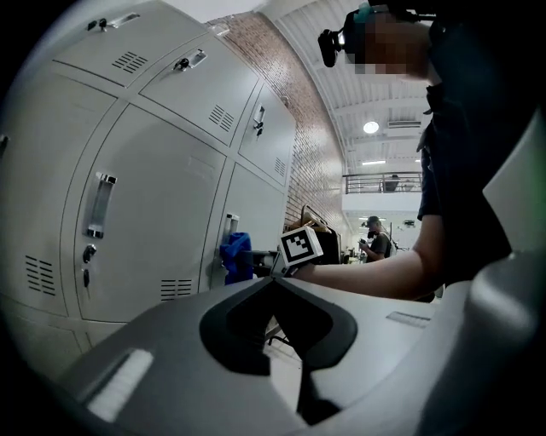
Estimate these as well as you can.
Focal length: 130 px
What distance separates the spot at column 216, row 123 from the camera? 0.28 m.
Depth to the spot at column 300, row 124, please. 1.78 m.
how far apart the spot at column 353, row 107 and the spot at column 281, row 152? 4.90 m.
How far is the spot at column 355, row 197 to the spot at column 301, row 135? 3.83 m.
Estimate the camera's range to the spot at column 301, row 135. 1.78 m.
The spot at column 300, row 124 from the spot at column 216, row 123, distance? 2.02 m.
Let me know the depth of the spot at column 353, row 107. 3.06 m.
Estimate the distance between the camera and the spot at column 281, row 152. 0.55 m.
